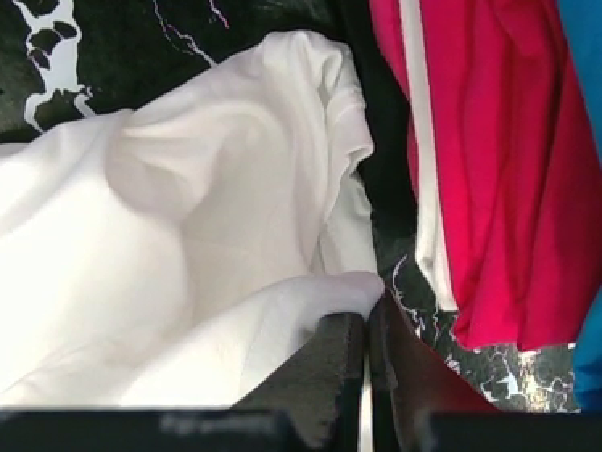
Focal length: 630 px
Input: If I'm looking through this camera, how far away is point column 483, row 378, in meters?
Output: 0.297
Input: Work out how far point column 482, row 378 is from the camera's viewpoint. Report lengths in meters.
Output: 0.296
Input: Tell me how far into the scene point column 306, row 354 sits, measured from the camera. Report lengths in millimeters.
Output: 101
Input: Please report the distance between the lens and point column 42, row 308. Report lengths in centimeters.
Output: 21.5
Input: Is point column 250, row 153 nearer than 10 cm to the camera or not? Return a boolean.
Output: false
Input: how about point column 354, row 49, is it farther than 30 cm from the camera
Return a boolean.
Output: false
